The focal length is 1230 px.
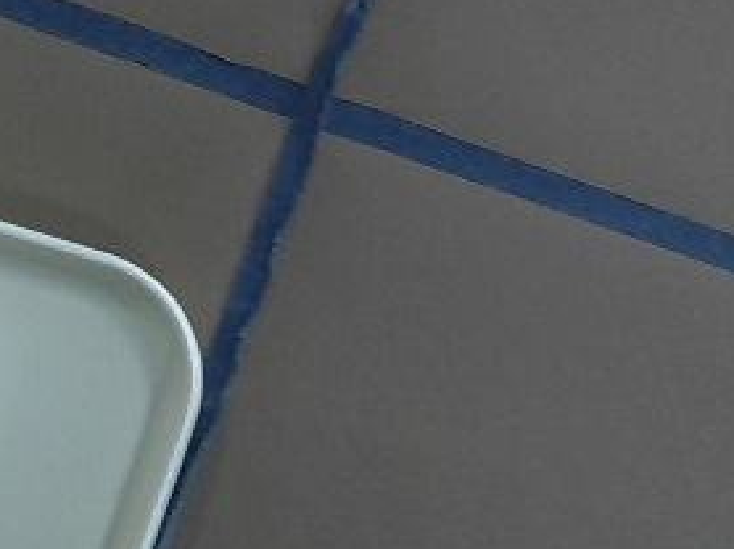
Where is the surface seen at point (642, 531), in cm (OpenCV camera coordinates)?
(7.8, 7.3, 35.8)

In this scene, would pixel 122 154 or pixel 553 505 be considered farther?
pixel 553 505

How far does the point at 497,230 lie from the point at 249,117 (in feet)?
0.248

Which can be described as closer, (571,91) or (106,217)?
(106,217)

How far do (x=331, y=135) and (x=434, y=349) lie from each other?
6.6 centimetres

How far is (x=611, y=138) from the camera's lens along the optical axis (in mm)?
347

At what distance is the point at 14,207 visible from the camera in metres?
0.315

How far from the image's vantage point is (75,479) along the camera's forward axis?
32.2 centimetres

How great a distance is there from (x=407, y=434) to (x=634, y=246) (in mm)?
83

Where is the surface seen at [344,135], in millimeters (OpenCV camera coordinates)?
(-6, -38, 332)

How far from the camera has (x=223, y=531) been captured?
1.094ft

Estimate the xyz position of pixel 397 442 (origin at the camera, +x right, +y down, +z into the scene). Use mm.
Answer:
(8, 46, 342)

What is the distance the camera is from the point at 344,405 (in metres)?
0.338

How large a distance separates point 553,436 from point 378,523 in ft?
0.179

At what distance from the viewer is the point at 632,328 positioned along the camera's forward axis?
0.352 m

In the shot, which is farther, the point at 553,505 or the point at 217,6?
the point at 553,505

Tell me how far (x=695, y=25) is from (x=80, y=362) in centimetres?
19.5

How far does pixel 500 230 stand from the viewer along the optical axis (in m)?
0.343

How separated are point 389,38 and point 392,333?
0.081 m

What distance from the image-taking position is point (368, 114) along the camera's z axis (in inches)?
13.09

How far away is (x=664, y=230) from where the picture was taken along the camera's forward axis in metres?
0.352
